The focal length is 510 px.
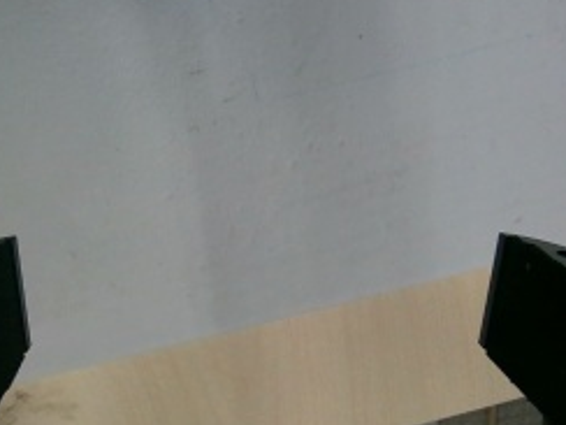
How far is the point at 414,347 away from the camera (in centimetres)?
34.2

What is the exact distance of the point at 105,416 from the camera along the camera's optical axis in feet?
0.992

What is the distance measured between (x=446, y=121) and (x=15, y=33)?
223 millimetres

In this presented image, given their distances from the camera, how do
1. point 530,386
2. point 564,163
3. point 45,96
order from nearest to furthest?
point 530,386
point 45,96
point 564,163

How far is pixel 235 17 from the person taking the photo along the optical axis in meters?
0.244

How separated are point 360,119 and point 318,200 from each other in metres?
0.047

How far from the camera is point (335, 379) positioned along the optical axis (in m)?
0.335

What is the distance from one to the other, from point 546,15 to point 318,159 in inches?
5.37

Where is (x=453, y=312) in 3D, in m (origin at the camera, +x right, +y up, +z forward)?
(0.107, -0.064, 0.342)

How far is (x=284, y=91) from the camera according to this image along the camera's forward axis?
25.9 centimetres

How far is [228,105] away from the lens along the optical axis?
0.254m

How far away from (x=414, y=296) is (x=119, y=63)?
0.733 ft

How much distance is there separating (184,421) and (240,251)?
126 millimetres

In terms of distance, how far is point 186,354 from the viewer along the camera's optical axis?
0.303 meters

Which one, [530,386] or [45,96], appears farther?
[45,96]

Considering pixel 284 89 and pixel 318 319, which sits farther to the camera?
pixel 318 319

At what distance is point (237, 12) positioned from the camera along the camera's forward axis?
244 mm

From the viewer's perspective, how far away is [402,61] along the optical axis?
0.272 m

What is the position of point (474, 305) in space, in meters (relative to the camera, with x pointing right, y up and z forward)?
(0.120, -0.060, 0.345)

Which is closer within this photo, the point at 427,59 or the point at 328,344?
the point at 427,59

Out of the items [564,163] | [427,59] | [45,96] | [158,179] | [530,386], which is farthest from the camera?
[564,163]

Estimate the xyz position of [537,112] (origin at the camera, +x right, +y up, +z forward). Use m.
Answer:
(0.135, 0.054, 0.299)

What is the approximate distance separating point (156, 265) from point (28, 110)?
103 millimetres
